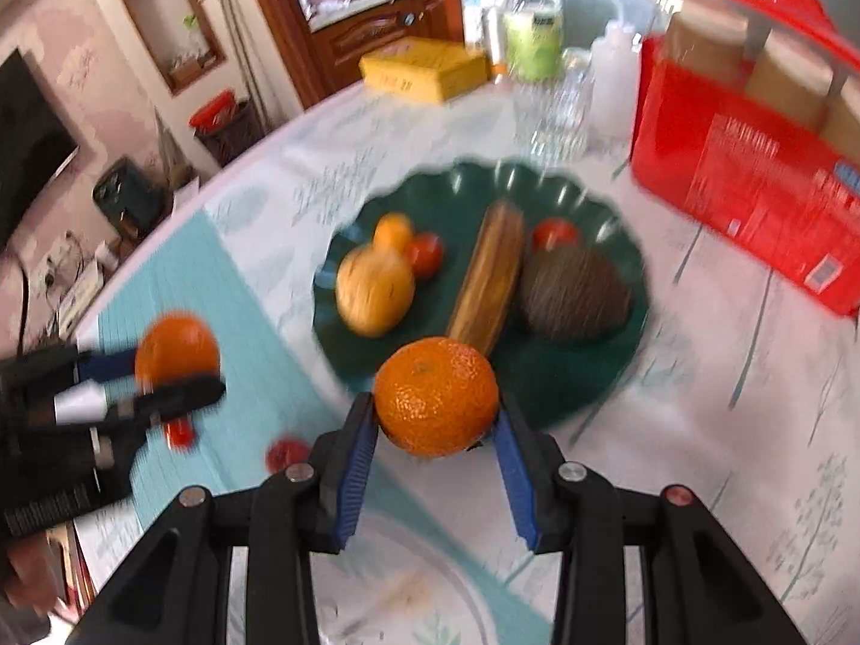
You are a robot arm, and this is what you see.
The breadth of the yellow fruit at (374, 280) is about 2.0 in.
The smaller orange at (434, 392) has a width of 1.5 in.
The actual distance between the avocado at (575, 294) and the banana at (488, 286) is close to 2.0 in.
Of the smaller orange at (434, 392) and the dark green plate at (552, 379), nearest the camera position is the smaller orange.
